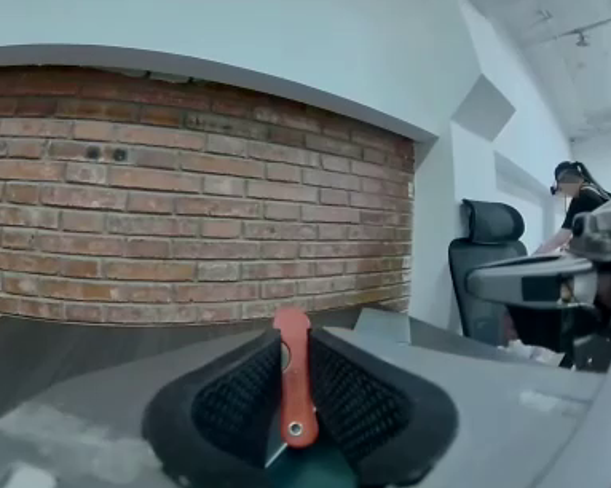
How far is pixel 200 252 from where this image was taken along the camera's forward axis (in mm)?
603

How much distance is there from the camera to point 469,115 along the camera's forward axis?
0.801 metres

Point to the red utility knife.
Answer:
(292, 386)

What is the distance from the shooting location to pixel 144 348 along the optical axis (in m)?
0.456

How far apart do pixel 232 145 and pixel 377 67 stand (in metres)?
0.550

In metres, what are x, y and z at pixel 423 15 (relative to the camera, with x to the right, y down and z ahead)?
(0.583, -1.039, 0.764)

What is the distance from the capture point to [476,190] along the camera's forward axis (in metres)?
0.891

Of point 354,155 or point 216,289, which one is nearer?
point 216,289

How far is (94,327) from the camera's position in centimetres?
47.2

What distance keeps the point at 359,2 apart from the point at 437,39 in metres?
0.402

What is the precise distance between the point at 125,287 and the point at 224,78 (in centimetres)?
60.0

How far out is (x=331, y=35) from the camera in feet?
1.852

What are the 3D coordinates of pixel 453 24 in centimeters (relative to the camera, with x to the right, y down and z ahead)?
(63.8, -86.7, 65.9)

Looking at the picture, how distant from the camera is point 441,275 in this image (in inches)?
34.95

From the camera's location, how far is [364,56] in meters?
0.629

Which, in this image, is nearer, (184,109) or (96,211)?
(96,211)

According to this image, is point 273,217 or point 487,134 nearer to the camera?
point 273,217

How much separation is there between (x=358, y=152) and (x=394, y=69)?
0.335 m
